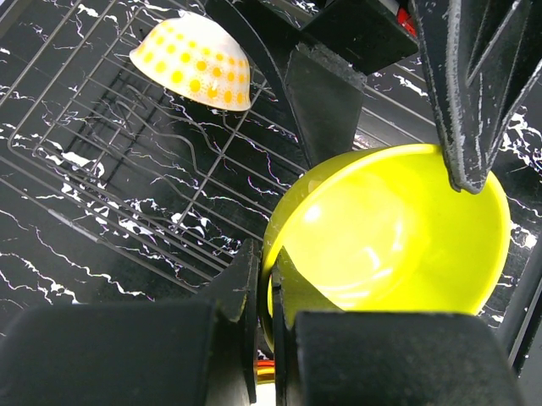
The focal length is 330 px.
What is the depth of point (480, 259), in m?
0.154
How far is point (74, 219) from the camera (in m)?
0.361
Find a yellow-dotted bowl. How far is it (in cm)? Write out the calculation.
Position in the image: (189, 54)
Edges: (149, 34), (249, 84)
Apparent size = sqrt((249 - 149)^2 + (84 - 34)^2) = 112 px
Actual size: about 9.6 cm
Distance from the camera = focal length * actual size / apparent size = 330 * 9.6 / 112 = 28.3 cm
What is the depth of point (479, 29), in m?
0.102
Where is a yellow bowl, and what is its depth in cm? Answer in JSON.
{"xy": [373, 226], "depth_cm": 17.8}
